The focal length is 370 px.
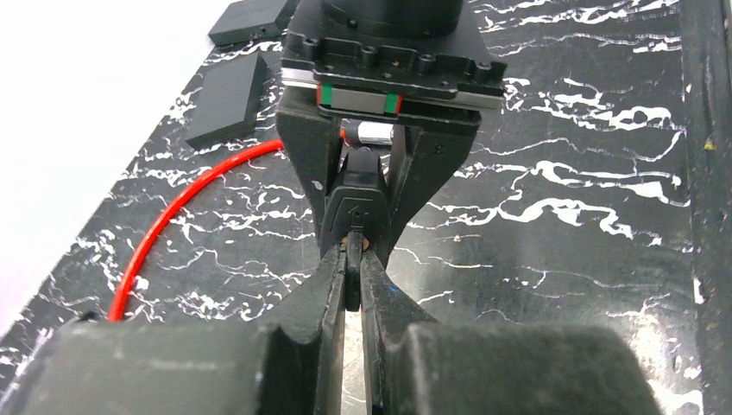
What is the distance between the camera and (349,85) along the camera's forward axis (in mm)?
125

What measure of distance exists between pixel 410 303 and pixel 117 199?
1.952 feet

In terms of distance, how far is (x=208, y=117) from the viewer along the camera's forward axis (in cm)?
53.6

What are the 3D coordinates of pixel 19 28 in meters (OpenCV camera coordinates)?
(-0.431, -0.230, 0.468)

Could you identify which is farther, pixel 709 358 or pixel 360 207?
pixel 709 358

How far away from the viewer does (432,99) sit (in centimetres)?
13.2

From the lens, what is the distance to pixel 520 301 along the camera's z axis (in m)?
0.282

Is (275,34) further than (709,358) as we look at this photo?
Yes

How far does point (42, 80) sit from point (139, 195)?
0.623 ft

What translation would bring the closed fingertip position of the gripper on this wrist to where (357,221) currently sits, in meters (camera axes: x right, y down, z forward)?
(0.002, -0.013, 0.007)

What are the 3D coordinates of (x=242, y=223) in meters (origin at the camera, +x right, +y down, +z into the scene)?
(-0.134, 0.014, 0.431)

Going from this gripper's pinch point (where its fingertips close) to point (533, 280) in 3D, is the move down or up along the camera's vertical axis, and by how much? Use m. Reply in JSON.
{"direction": "down", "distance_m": 0.036}

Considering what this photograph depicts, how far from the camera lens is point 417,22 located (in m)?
0.131

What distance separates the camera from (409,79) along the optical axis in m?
0.127

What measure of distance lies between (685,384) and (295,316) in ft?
0.884

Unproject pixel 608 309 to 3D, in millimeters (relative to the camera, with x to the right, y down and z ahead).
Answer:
(174, 69, 259)

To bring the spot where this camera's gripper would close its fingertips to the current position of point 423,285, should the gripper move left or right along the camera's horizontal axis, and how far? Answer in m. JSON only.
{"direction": "right", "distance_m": 0.057}

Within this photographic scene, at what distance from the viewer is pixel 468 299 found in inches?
11.67

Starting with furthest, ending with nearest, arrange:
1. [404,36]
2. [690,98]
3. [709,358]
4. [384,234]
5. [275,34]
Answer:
1. [275,34]
2. [690,98]
3. [709,358]
4. [384,234]
5. [404,36]

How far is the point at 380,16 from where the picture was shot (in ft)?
0.424

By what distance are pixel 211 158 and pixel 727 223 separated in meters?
0.545

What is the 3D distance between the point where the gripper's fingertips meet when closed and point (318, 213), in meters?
0.034

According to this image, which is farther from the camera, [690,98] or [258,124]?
[258,124]

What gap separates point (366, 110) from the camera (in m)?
0.134

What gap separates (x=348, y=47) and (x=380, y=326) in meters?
0.098

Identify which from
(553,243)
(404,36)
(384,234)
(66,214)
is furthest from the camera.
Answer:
(66,214)

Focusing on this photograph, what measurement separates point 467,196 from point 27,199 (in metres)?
0.563
